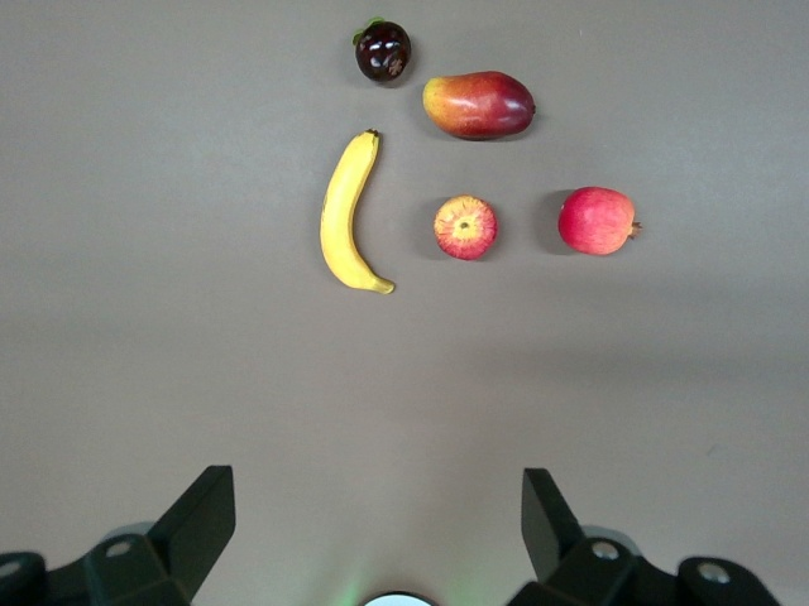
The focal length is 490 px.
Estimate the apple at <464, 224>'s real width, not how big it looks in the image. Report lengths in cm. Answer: Approx. 6.8 cm
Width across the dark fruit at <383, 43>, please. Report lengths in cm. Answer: Approx. 6.1 cm
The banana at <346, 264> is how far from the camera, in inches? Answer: Approx. 22.9 in
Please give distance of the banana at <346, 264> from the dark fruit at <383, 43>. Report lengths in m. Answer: Approx. 0.241 m
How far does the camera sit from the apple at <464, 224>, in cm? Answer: Approx. 52.9 cm
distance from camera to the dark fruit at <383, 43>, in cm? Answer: Approx. 51.2 cm
